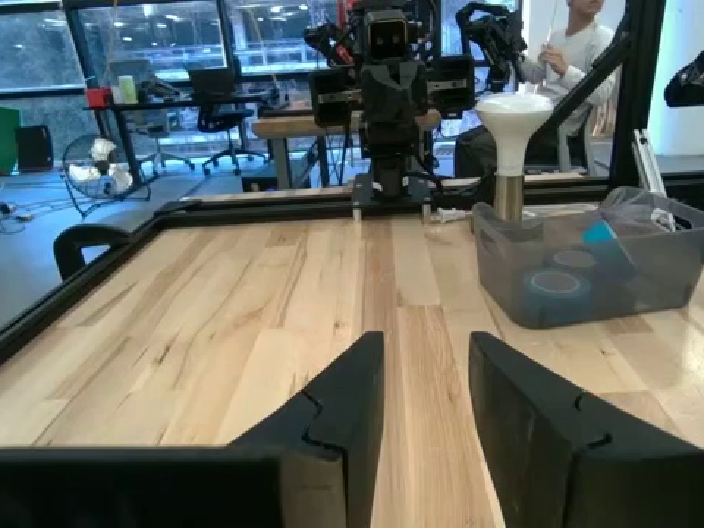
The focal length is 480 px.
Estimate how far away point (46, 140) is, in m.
4.151
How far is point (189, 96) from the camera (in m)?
3.800
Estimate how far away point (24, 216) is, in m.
3.760
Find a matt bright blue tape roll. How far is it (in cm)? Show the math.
Position in the image: (553, 305)
Opposite edges: (519, 298), (590, 298)
Span in the image = 590 - 519 = 71 px
True span ≈ 6.3 cm
Distance = focal length · true span / span in the image = 480 · 6.3 / 71 = 42.6 cm
